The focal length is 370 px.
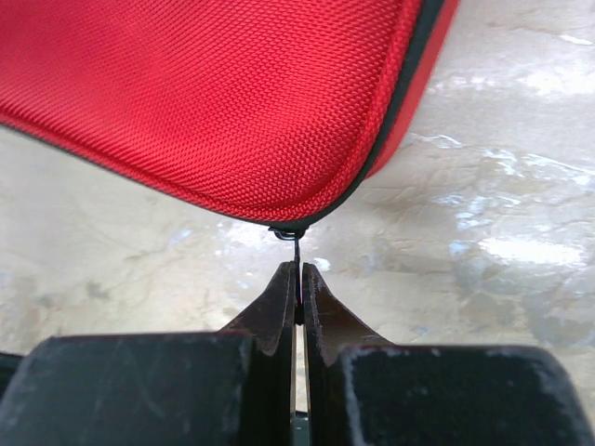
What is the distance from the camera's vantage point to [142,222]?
255mm

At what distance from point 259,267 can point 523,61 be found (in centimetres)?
18.2

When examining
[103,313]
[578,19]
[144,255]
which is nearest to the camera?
[578,19]

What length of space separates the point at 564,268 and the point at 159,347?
214 millimetres

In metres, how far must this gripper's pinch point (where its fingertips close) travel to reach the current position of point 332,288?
0.08

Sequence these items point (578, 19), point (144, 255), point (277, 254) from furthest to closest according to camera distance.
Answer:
point (144, 255)
point (277, 254)
point (578, 19)

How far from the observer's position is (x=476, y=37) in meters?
0.18

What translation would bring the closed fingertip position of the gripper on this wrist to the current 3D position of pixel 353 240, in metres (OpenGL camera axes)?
(0.030, 0.011, -0.066)

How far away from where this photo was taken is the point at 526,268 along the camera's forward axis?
193 millimetres

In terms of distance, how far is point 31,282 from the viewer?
0.30 m

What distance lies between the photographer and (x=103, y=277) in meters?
0.28

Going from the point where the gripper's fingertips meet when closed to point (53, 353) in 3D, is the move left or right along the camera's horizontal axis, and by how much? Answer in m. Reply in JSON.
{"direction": "left", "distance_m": 0.022}

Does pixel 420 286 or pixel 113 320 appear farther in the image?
pixel 113 320

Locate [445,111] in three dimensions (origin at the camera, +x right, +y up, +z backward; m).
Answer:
(0.073, 0.061, -0.188)

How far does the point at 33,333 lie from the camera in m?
0.31

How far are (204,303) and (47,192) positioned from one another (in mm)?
149

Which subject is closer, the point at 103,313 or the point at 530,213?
the point at 530,213

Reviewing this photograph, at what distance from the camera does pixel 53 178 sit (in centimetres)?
27.0

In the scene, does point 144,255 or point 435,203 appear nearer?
point 435,203

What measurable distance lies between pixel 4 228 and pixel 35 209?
4.1cm

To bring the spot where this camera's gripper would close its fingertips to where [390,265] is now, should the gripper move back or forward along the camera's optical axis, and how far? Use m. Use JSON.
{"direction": "forward", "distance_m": 0.063}

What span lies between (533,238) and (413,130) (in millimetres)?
84

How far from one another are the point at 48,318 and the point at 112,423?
0.34 metres

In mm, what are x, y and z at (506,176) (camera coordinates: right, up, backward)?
(103, 27, -186)

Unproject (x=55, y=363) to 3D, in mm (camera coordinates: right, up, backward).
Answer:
(-22, -12, -32)

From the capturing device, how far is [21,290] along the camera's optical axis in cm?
30.3

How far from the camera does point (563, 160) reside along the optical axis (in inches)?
7.01
